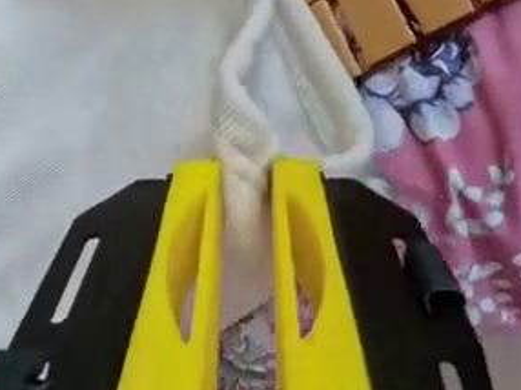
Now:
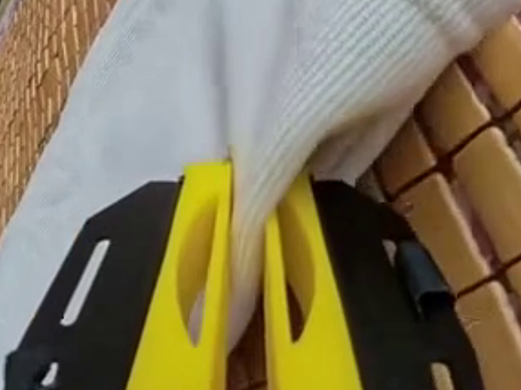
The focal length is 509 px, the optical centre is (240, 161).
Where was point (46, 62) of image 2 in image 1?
out of view
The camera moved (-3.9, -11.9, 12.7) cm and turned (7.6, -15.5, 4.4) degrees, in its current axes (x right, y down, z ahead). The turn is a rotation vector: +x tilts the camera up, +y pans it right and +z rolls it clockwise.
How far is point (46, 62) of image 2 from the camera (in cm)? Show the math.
Match in image 1: out of view, so can't triangulate
Estimated depth ≈ 55.1 cm
